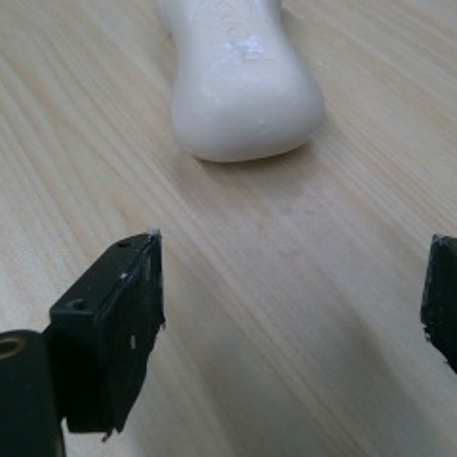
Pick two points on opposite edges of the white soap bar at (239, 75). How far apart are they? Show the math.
True size: about 4.4 cm
Edges: (173, 84), (305, 67)
Size in the image = sqrt((305 - 173)^2 + (84 - 67)^2) = 133 px
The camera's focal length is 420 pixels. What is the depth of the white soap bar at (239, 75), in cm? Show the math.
Distance = focal length * true size / size in the image = 420 * 4.4 / 133 = 13.9 cm
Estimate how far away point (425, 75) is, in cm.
16.6
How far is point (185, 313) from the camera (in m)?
0.12
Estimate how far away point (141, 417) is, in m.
0.11
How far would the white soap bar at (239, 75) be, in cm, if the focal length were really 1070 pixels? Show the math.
Distance = focal length * true size / size in the image = 1070 * 4.4 / 133 = 35.4 cm
